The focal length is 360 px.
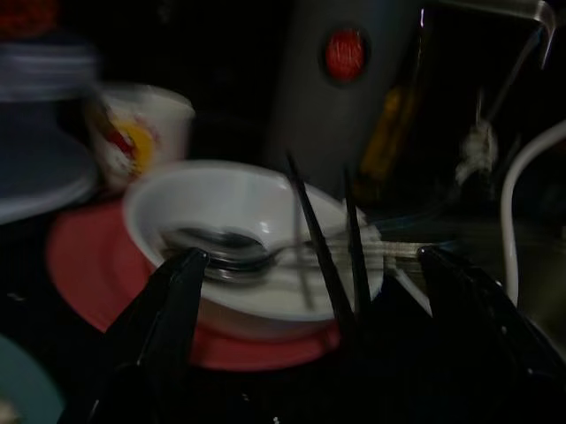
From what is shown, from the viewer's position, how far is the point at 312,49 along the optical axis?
0.36 metres

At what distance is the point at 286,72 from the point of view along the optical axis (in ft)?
1.29

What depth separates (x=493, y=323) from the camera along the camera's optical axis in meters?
0.07

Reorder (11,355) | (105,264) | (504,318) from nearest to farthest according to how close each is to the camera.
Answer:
(504,318), (11,355), (105,264)

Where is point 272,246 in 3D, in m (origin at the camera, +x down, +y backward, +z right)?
(0.027, -0.266, -0.010)

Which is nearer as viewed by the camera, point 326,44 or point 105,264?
point 105,264

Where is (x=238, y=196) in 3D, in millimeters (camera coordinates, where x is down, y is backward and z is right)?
(-10, -277, -37)

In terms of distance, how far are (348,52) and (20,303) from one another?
32.5 cm

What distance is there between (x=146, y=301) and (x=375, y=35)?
0.34m

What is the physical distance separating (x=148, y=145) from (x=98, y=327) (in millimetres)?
166

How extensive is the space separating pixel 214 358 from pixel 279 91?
0.997ft

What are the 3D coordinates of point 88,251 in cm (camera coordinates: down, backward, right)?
(2.7, -23.2, -12.8)

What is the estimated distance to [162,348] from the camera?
0.232 ft

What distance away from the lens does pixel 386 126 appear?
45.3 centimetres

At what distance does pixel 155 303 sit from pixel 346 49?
1.087 ft

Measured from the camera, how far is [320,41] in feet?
1.16

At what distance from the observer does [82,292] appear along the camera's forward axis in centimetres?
20.5

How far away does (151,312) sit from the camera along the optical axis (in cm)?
7.4

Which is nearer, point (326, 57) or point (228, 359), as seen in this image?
point (228, 359)

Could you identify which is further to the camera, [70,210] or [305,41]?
[305,41]

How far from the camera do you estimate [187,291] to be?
0.09 metres

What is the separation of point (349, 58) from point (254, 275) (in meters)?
0.23

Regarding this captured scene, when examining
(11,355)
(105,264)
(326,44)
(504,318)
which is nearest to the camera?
(504,318)
